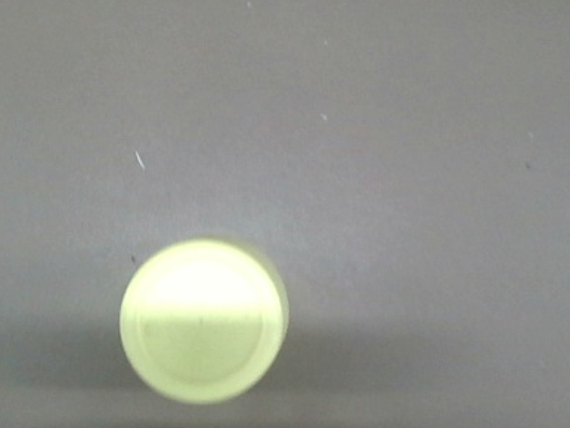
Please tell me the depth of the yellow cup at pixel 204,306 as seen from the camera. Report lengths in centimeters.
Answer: about 19.1 cm
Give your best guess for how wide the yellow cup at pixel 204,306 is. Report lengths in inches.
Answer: about 2.2 in
